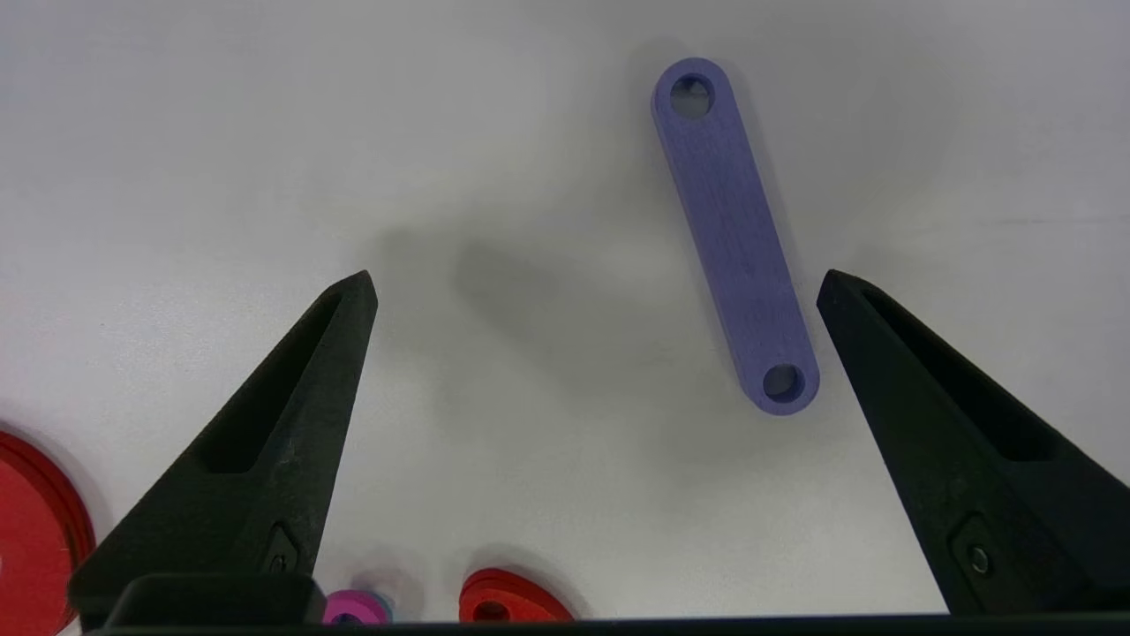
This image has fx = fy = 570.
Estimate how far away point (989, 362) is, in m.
0.143
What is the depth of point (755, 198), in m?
0.131
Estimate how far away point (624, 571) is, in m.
0.156
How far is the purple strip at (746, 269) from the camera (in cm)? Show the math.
Actual span ≈ 8.7 cm
Edges: (679, 62), (793, 414)
Span in pixels = √((793 − 679)² + (414 − 62)²) = 370 px
Distance from the camera = focal length × actual span / span in pixels = 570 × 8.7 / 370 = 13.4 cm
